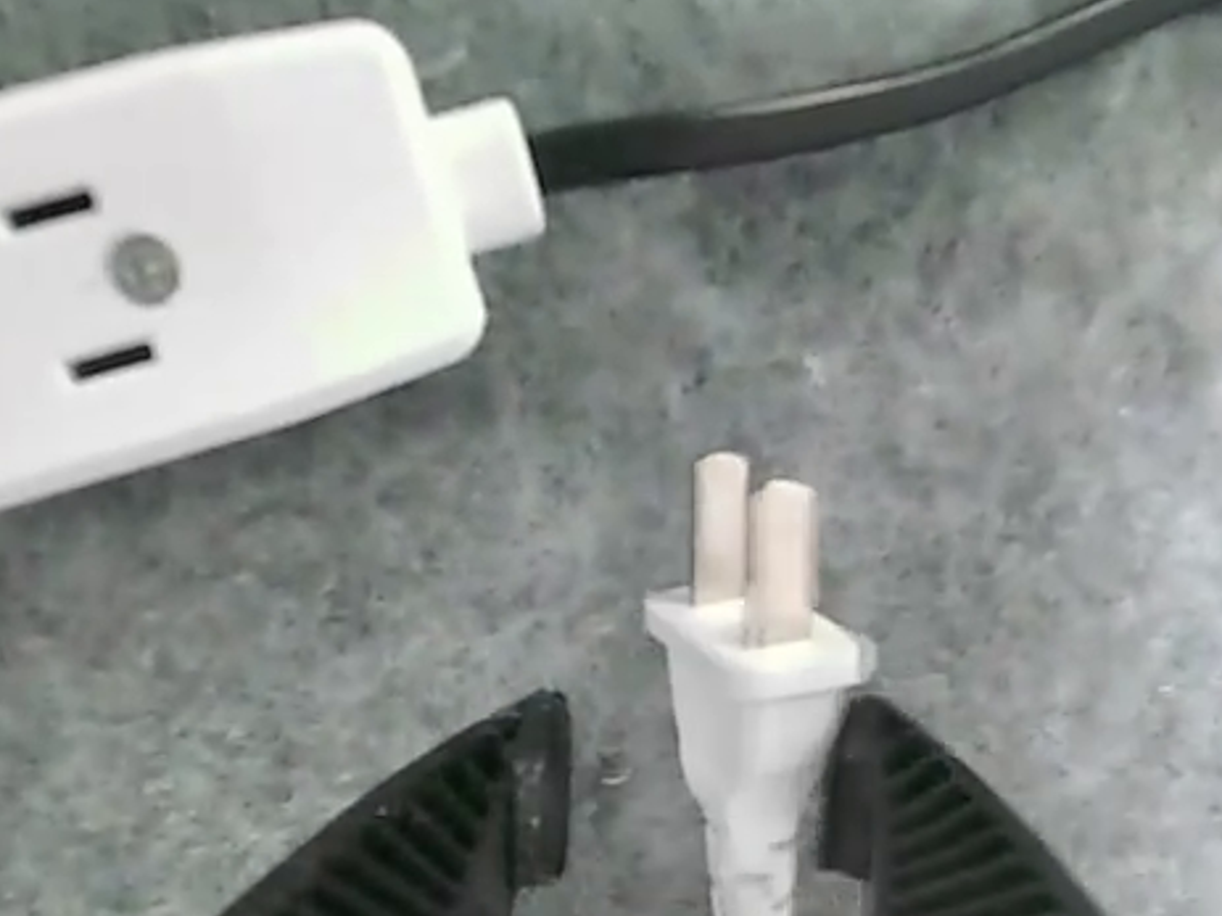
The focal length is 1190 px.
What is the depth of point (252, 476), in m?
0.116
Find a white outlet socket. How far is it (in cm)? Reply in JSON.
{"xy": [149, 257], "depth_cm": 9.3}
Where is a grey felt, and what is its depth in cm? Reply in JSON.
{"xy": [1175, 439], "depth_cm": 13.3}
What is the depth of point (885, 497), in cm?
12.8
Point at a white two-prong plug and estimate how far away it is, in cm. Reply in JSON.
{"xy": [756, 677], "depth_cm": 11.5}
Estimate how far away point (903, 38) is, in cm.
12.0
